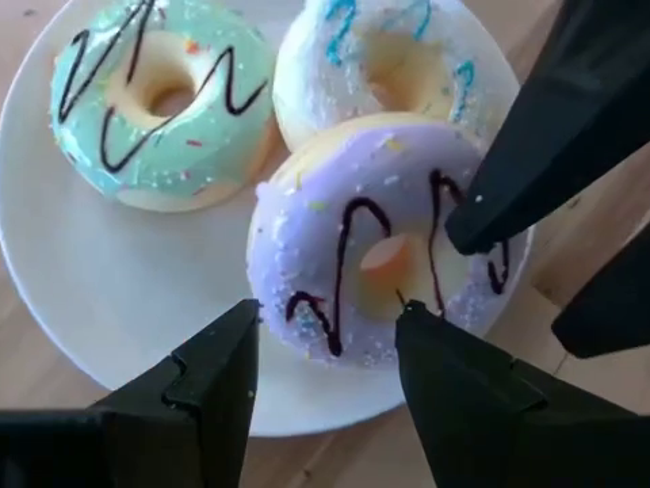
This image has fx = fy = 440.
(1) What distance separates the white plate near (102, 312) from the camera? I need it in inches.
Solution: Somewhere near 6.1 inches.
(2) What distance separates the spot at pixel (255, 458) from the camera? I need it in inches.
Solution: Somewhere near 6.3 inches.
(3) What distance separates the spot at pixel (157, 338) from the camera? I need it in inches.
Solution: Somewhere near 6.3 inches.
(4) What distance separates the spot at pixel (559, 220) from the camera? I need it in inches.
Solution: Somewhere near 7.8 inches.
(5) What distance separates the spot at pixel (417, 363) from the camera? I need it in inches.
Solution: Somewhere near 3.6 inches.
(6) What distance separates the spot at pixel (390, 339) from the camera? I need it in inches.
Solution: Somewhere near 5.2 inches.
